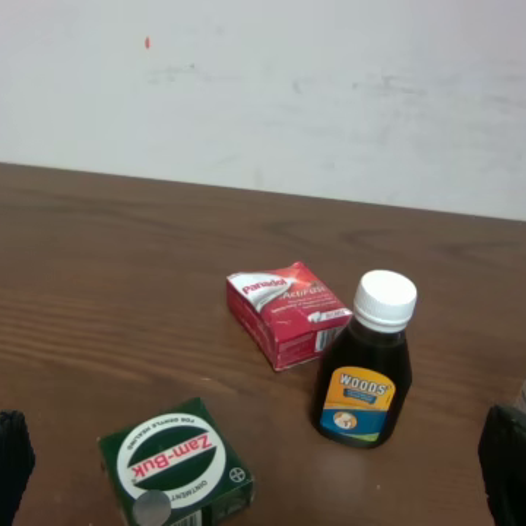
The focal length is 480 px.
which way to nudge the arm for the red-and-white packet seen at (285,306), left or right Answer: Confirmed: right.
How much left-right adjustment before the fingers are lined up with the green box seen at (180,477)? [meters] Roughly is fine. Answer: 0.03 meters to the left, approximately.
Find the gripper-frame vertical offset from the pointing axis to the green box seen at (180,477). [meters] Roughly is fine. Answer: The TCP, moving up or down in the end effector's frame to center on the green box seen at (180,477), needs to go 0.13 meters down.
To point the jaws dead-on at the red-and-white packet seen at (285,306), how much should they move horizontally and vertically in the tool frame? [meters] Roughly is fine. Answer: Go 0.03 meters to the right and 0.11 meters down.
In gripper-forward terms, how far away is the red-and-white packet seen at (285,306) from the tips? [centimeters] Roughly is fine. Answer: Approx. 23 centimeters.
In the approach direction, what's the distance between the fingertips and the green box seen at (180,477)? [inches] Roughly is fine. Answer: Approximately 4 inches.
